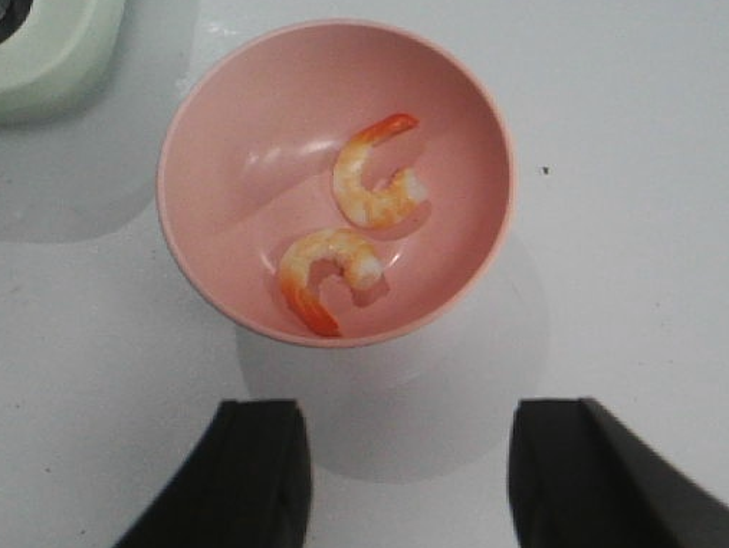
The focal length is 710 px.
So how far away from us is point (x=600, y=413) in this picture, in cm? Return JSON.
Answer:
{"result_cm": 10.4}
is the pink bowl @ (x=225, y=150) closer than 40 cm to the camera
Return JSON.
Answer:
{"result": true}
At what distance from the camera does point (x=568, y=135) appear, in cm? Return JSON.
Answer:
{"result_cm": 33.4}
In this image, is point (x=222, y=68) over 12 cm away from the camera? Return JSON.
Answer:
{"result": true}
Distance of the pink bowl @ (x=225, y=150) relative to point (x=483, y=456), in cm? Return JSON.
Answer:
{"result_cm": 16.6}
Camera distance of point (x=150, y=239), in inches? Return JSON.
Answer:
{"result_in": 12.8}
